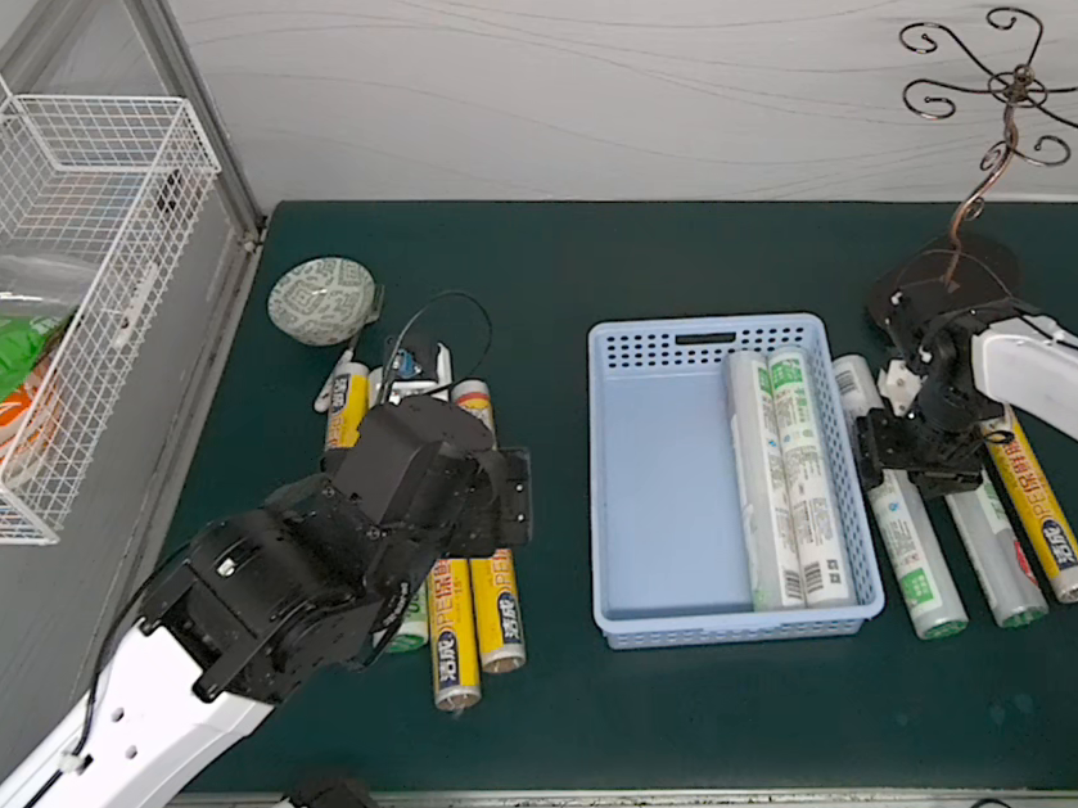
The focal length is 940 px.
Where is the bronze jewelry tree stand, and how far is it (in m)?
(951, 281), 1.129 m
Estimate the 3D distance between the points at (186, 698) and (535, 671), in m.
0.480
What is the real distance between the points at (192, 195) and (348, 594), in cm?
46.7
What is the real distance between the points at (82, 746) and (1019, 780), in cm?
71.5
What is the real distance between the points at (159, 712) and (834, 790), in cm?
59.5
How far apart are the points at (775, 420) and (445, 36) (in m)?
0.565
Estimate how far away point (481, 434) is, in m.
0.528
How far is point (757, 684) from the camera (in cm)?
85.7
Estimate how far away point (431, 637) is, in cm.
85.2
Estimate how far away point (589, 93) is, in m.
1.133
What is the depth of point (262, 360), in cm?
107.9
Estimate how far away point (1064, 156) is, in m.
0.821
